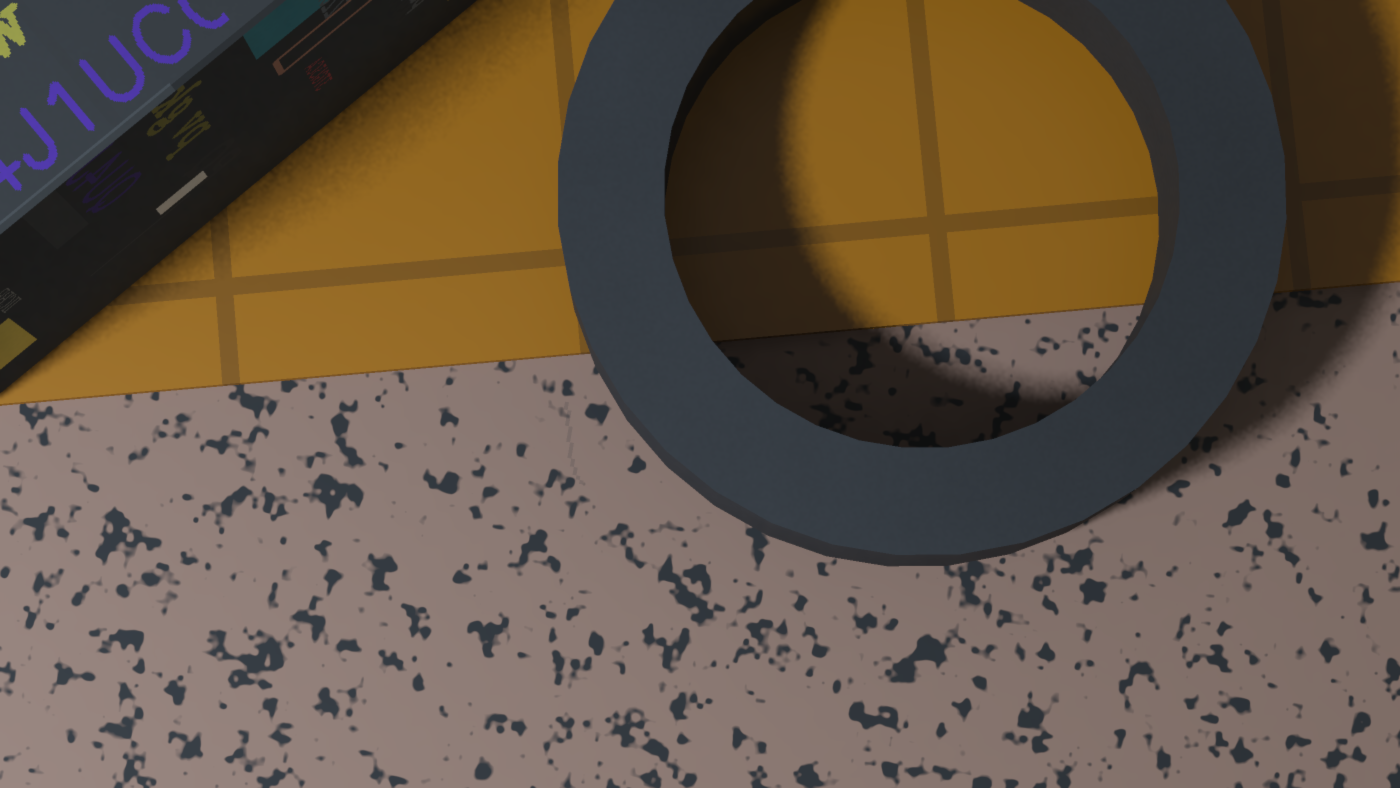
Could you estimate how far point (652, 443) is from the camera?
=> 55.0 centimetres
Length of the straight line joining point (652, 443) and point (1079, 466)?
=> 6.4 centimetres
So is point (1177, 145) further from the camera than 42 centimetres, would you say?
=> yes
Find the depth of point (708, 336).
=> 53.8 centimetres
